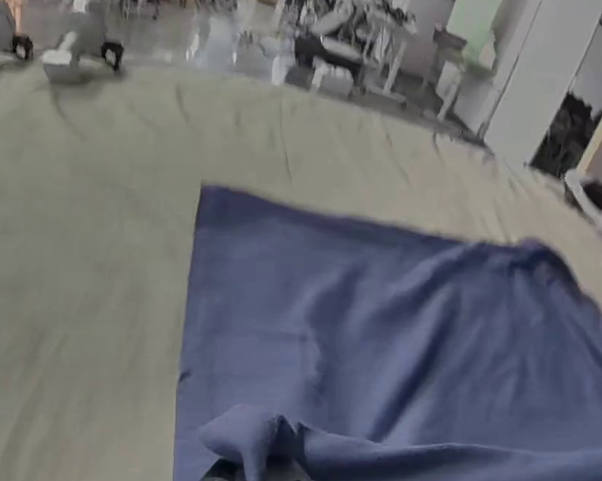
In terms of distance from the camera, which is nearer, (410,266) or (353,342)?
(353,342)

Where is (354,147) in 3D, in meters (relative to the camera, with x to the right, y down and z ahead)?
(0.103, -0.177, 0.771)

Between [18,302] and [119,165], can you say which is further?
[119,165]

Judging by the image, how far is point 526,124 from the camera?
2.922 metres

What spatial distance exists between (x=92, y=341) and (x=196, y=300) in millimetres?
91

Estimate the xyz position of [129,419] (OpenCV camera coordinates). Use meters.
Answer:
(-0.103, 0.108, 0.219)

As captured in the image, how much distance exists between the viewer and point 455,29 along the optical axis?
4000 mm

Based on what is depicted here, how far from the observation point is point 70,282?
0.954 ft

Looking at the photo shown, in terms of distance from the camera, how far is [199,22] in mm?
5112

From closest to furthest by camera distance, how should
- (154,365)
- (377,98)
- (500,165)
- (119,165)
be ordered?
1. (154,365)
2. (119,165)
3. (500,165)
4. (377,98)

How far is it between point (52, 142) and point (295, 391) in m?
0.444

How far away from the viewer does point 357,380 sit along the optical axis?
0.302 m

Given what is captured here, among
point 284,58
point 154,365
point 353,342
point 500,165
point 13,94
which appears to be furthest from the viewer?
point 284,58

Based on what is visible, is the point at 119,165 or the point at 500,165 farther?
the point at 500,165

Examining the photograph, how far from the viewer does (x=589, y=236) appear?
2.919 feet

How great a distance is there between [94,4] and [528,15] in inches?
151.36

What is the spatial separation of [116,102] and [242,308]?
0.506 metres

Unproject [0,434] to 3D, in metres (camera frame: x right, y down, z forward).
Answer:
(-0.172, 0.110, 0.177)

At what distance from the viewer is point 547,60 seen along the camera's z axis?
2752 millimetres

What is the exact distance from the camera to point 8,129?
47.1cm

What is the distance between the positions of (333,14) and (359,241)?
4.197m

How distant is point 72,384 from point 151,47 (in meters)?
3.915

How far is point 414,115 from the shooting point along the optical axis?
3807 mm
